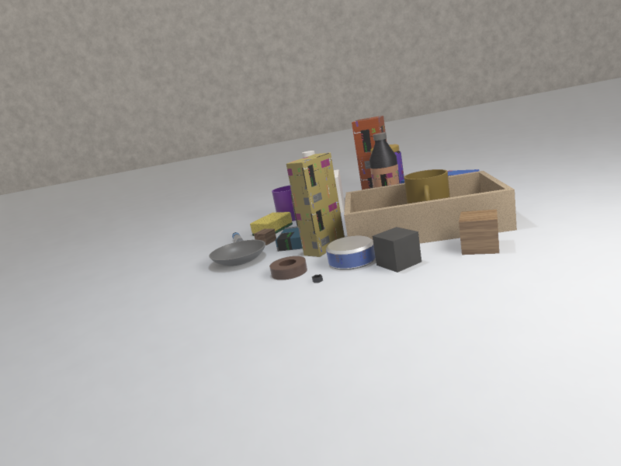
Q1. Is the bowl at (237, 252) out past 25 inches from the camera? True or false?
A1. True

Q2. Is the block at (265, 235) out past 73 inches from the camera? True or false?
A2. False

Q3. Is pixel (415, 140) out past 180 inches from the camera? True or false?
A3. False

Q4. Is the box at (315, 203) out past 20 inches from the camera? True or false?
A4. True

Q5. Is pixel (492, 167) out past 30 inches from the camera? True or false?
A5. True

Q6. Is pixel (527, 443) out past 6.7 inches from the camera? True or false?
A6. True

